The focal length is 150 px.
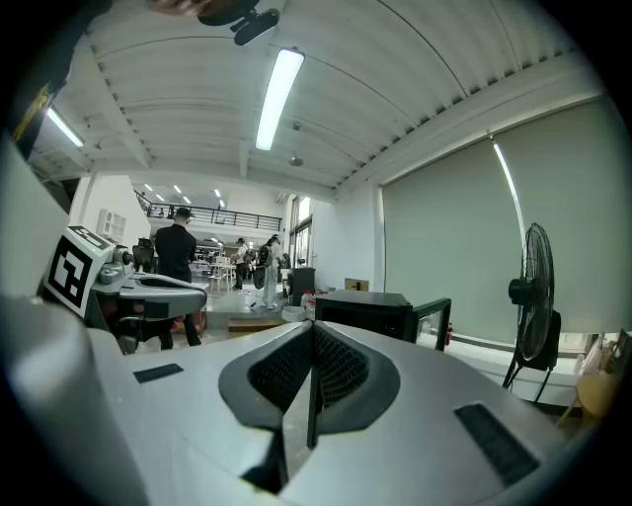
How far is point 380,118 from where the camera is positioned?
133.3cm

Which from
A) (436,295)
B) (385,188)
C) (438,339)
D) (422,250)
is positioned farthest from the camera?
(385,188)

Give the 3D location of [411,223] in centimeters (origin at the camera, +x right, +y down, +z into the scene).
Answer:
(129.1, -34.3, 178.8)

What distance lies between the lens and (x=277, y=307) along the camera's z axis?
2.837m

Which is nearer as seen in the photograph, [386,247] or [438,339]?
[438,339]

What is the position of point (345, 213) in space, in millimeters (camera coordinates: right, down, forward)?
(582, -687, 2818)

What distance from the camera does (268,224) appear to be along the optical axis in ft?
19.341

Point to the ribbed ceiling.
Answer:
(395, 90)

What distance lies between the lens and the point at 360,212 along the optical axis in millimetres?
2408

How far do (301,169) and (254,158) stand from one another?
84.1cm

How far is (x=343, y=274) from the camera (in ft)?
8.861

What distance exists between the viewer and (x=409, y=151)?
5.132 ft

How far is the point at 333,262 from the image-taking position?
306.2 centimetres

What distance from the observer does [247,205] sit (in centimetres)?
546.3

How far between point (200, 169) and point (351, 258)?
3061mm

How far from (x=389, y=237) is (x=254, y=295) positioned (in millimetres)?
3454

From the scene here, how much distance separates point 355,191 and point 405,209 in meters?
1.021
